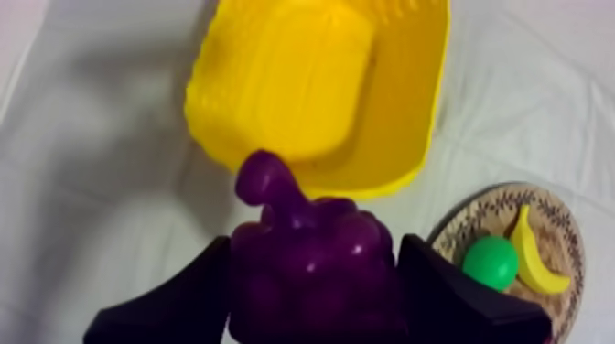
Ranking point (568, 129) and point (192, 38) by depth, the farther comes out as point (568, 129).
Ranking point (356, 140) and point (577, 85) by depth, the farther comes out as point (577, 85).
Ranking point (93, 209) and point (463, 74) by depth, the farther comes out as point (463, 74).
